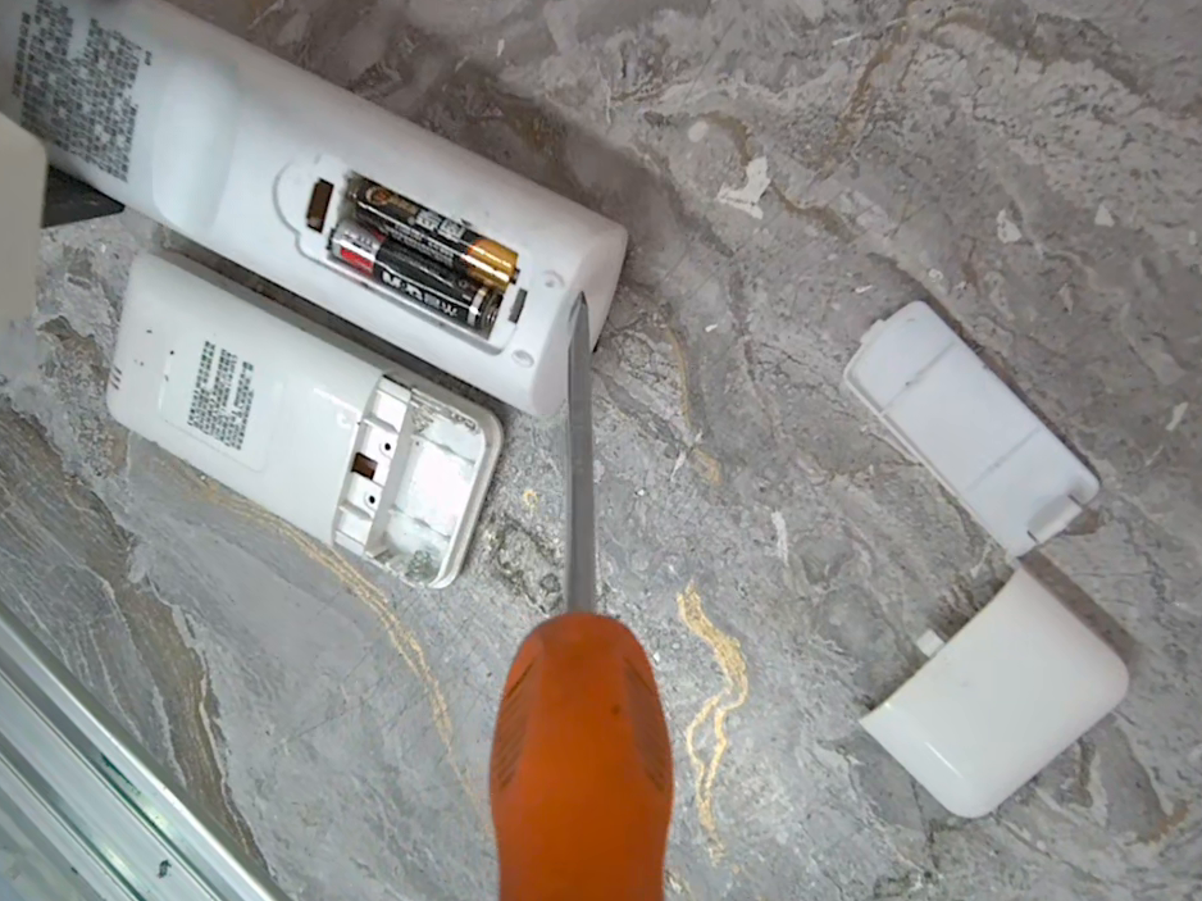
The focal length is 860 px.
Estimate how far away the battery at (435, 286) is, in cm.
21.1
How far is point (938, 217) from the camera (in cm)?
20.3
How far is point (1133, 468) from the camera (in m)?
0.20
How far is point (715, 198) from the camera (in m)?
0.22
